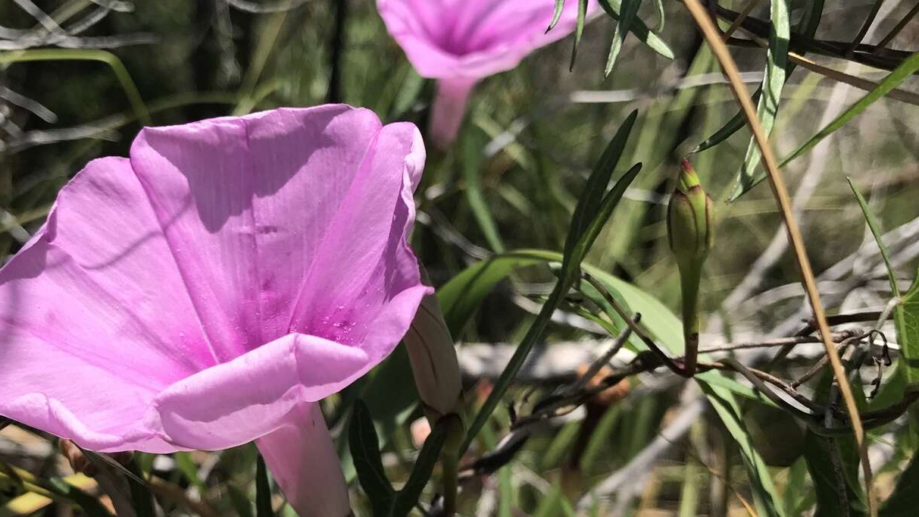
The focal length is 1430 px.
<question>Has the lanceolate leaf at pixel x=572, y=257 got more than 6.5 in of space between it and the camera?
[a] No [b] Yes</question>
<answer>[b] Yes</answer>
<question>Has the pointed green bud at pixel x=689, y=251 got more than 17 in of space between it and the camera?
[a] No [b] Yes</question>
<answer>[a] No</answer>
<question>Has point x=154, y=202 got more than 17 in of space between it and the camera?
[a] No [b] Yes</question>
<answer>[a] No</answer>
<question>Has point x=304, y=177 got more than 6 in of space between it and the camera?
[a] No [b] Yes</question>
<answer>[b] Yes</answer>
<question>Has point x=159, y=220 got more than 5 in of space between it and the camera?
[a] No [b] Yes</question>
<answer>[b] Yes</answer>
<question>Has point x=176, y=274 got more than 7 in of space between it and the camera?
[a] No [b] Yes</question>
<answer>[b] Yes</answer>
